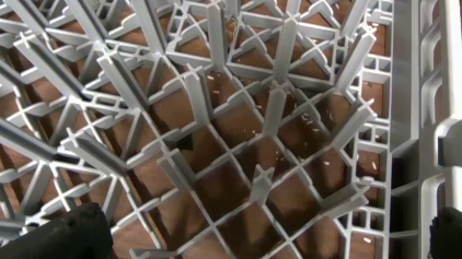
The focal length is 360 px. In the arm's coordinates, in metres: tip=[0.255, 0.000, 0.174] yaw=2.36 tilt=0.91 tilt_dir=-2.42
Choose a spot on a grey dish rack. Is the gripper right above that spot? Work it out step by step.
Grey dish rack: pixel (246, 97)
Spot straight below the gripper: (246, 251)
Gap right in the image ≈ -0.005 m
Gap up in the image ≈ 0.113 m
Image right, in the arm's axes = (cos(yaw), sin(yaw)) = (cos(2.36), sin(2.36)) = (-0.710, 0.704)
Image up, in the arm's axes = (-sin(yaw), cos(yaw)) = (-0.704, -0.710)
Move = gap right · image right + gap up · image up = -0.005 · (-0.710, 0.704) + 0.113 · (-0.704, -0.710) = (-0.076, -0.084) m
Target = tip + move = (0.255, 0.000) + (-0.076, -0.084) = (0.179, -0.084) m
Length of the move = √((-0.076)² + (-0.084)²) = 0.113 m
Lined up (within 0.02 m)? 0.113 ≥ 0.02, so no
